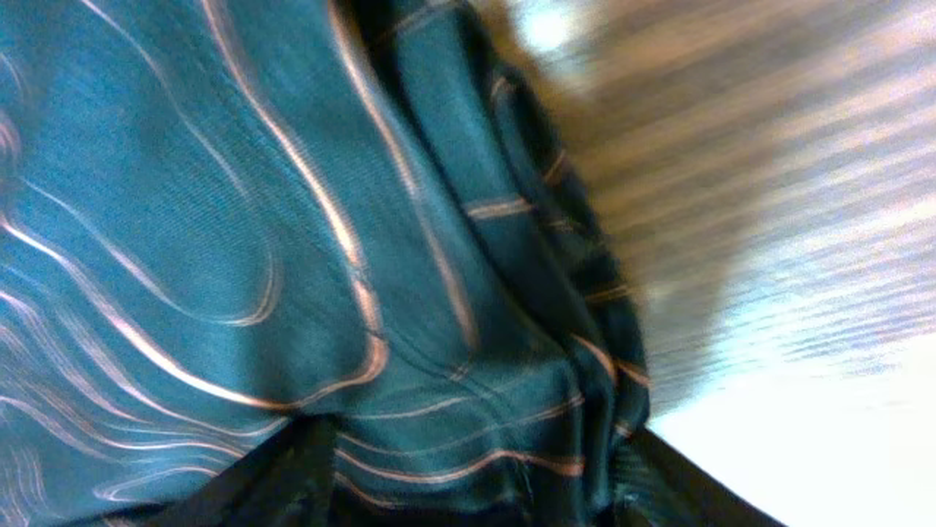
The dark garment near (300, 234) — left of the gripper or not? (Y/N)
Y
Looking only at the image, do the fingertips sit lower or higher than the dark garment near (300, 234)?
lower
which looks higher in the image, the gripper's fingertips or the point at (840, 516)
the gripper's fingertips
